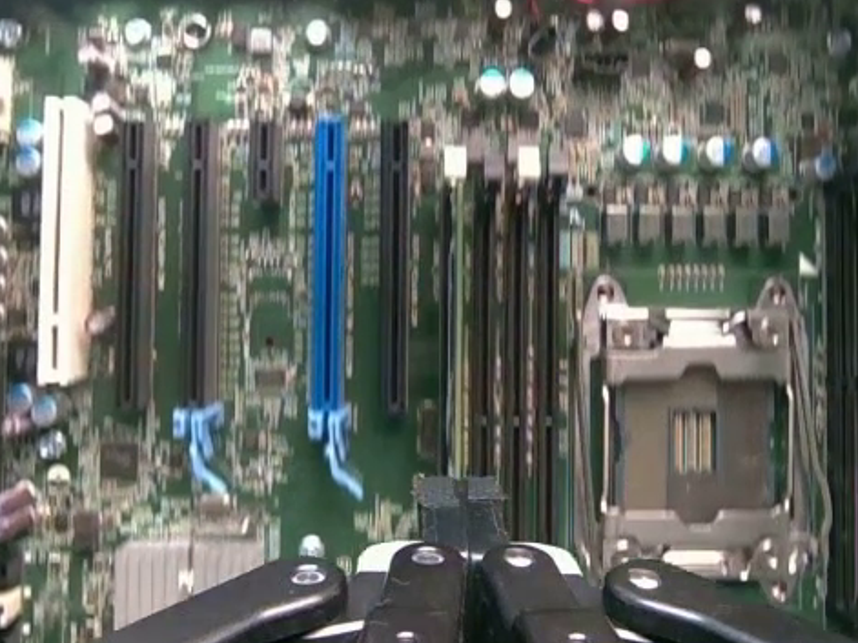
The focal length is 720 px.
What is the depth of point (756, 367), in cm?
22.2
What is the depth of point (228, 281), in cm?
22.9
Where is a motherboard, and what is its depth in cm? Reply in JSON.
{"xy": [345, 250], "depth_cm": 22.8}
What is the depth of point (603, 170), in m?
0.232
